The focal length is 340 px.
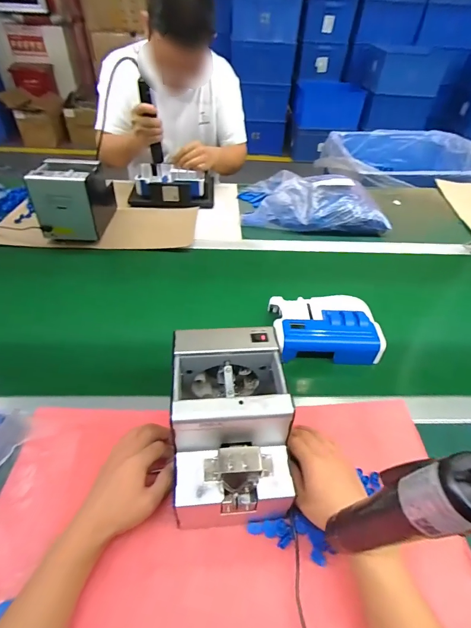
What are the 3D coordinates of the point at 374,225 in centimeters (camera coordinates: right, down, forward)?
(34.9, -22.1, 86.1)

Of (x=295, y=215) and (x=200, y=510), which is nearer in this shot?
(x=200, y=510)

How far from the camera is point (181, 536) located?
377 mm

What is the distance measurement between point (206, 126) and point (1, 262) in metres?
0.740

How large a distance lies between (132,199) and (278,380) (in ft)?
2.510

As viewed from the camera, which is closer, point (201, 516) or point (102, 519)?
point (102, 519)

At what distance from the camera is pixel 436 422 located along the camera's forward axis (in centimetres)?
55.2

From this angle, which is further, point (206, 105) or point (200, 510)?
point (206, 105)

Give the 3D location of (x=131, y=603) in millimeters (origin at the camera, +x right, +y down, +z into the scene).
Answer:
(-106, 294, 348)

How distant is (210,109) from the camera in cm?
109.4

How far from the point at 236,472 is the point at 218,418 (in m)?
0.061

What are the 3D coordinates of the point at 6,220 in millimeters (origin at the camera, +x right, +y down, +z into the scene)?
(-545, -222, 814)

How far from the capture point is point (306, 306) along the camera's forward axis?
628 millimetres

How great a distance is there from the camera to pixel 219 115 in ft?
3.611

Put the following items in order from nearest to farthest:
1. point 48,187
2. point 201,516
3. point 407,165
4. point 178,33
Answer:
1. point 201,516
2. point 48,187
3. point 178,33
4. point 407,165

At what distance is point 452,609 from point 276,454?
23.4 centimetres

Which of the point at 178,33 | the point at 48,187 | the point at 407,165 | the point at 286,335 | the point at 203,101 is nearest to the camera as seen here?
the point at 286,335

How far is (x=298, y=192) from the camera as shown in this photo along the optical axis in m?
0.891

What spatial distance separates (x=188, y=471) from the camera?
35.7 centimetres

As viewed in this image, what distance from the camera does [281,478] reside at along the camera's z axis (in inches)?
14.14

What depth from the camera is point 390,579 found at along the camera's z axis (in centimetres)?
31.3

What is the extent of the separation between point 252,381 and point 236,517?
0.159m

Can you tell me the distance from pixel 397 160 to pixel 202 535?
1.635 m
